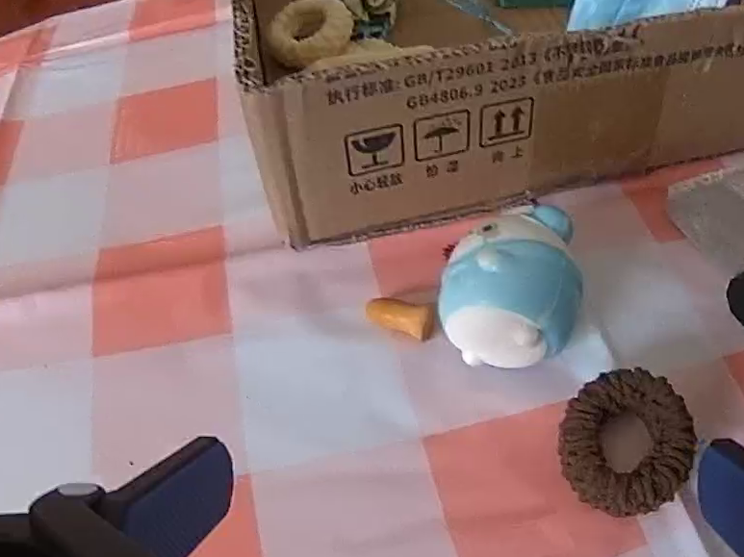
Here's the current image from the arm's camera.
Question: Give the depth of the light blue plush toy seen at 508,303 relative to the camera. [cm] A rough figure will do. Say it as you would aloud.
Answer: twenty-one centimetres

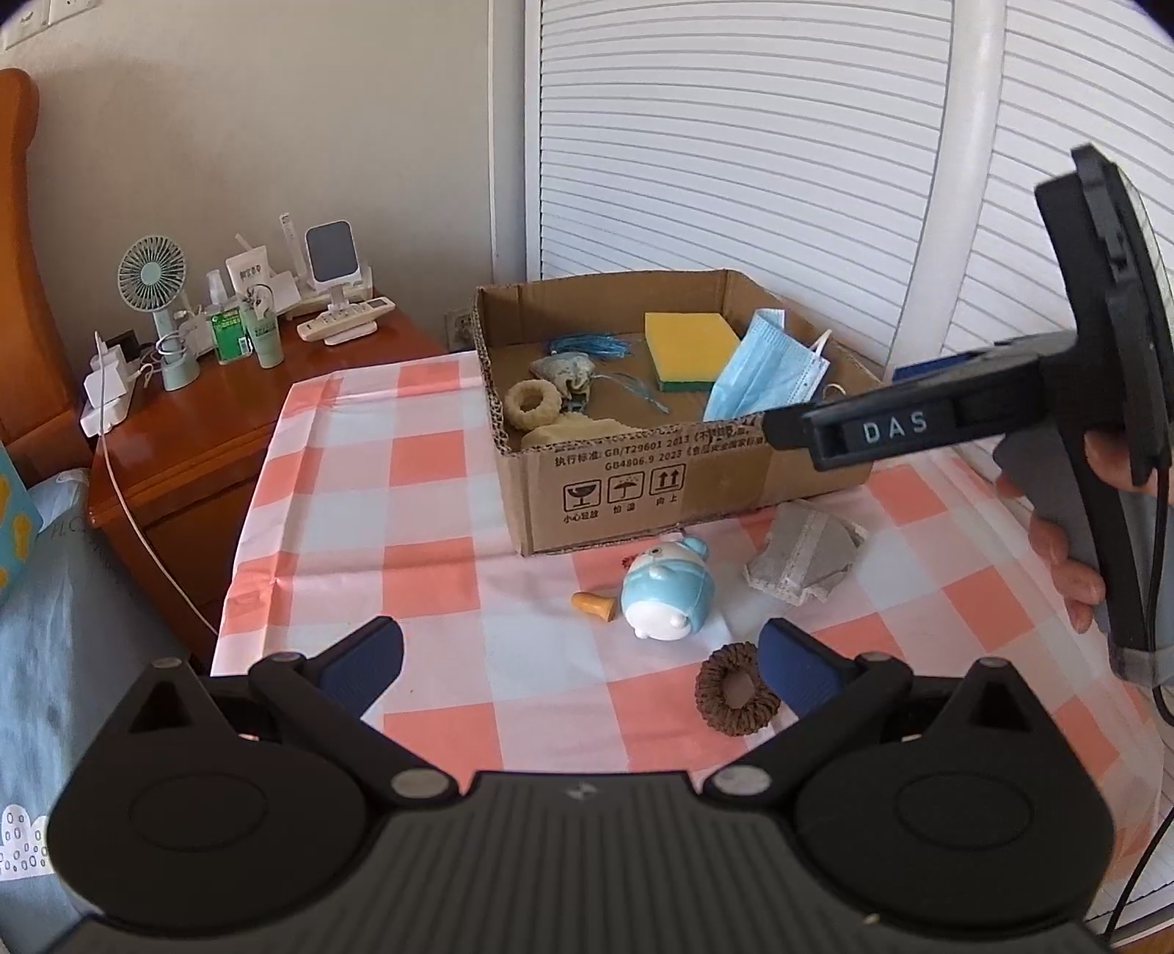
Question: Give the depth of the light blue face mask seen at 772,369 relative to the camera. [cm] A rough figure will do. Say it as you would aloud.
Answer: thirty-three centimetres

